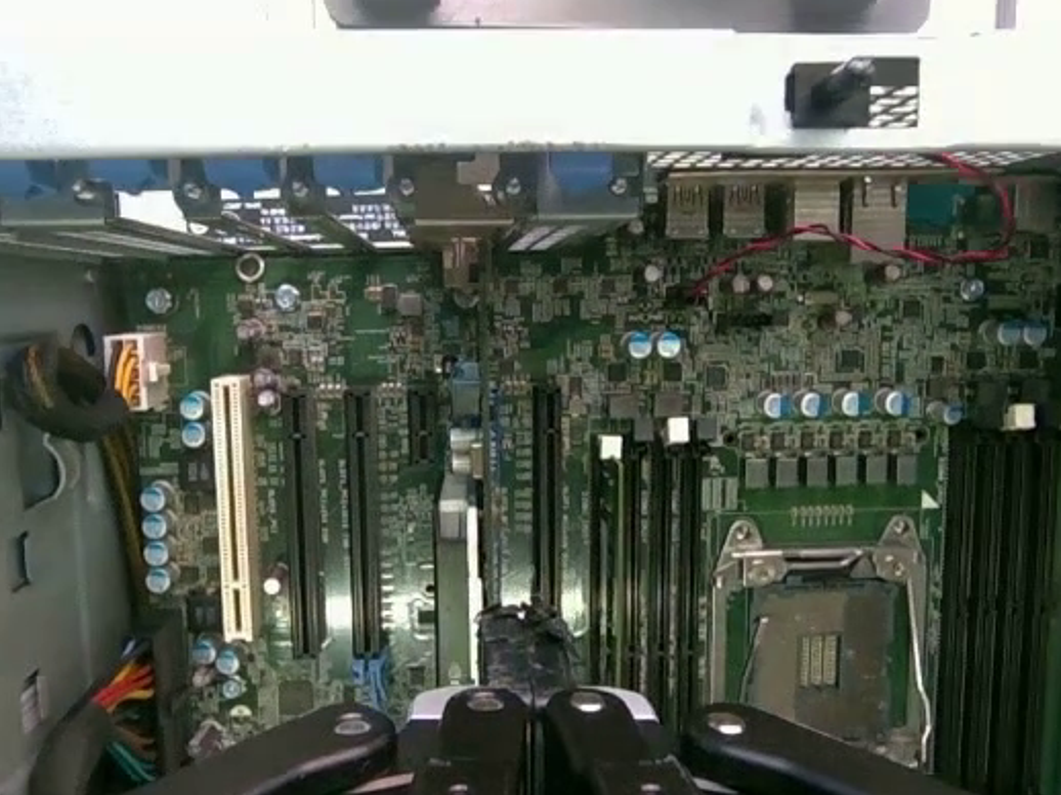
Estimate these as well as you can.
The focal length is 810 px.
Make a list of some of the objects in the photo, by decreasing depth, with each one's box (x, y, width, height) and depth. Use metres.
1. black expansion slot: [344, 389, 41, 269]; 0.269 m
2. red wire: [692, 154, 324, 145]; 0.268 m
3. black RAM slot: [283, 393, 43, 265]; 0.267 m
4. blue capacitor: [190, 637, 29, 29]; 0.266 m
5. blue capacitor: [832, 389, 34, 29]; 0.266 m
6. blue capacitor: [873, 387, 38, 31]; 0.265 m
7. blue capacitor: [795, 389, 30, 29]; 0.265 m
8. blue capacitor: [758, 391, 31, 29]; 0.265 m
9. black RAM slot: [533, 385, 28, 224]; 0.264 m
10. blue capacitor: [145, 563, 33, 33]; 0.262 m
11. blue capacitor: [143, 539, 27, 29]; 0.262 m
12. blue capacitor: [141, 512, 31, 27]; 0.261 m
13. blue capacitor: [139, 479, 35, 35]; 0.260 m
14. blue capacitor: [625, 330, 28, 31]; 0.260 m
15. blue capacitor: [180, 422, 29, 27]; 0.259 m
16. blue capacitor: [178, 391, 33, 31]; 0.258 m
17. white expansion slot: [211, 375, 51, 266]; 0.256 m

